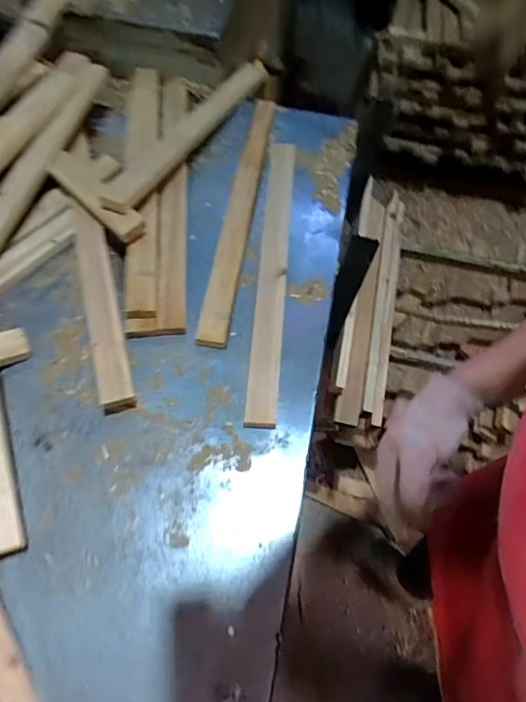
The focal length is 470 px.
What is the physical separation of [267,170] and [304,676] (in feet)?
3.766

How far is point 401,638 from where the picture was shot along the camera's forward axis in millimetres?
1150

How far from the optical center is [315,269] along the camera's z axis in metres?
0.702

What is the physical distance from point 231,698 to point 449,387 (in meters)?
0.381

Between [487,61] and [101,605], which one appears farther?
[487,61]

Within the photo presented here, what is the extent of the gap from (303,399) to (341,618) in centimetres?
84.2

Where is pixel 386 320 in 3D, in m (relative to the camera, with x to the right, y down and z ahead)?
(0.238, -0.058, 0.893)

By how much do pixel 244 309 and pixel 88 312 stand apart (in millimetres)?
218

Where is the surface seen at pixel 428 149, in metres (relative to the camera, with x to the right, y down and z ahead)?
(0.556, -0.677, 1.564)

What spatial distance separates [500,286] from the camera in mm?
1173

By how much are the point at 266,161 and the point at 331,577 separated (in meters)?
0.993

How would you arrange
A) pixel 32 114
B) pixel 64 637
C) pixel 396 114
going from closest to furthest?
1. pixel 64 637
2. pixel 32 114
3. pixel 396 114

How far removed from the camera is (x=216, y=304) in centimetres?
63.7

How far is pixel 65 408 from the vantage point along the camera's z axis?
0.591 metres

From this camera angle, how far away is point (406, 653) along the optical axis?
1.137 meters

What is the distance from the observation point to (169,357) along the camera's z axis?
627mm

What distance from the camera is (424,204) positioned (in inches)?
74.94

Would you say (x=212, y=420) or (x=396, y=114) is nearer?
(x=212, y=420)

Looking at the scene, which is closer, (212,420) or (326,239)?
(212,420)

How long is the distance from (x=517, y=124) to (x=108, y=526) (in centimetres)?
162.4

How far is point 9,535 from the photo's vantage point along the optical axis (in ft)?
1.616

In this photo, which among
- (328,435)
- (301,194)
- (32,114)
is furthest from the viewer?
(328,435)

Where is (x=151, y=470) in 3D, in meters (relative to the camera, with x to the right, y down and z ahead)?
(-0.134, 0.144, 0.561)
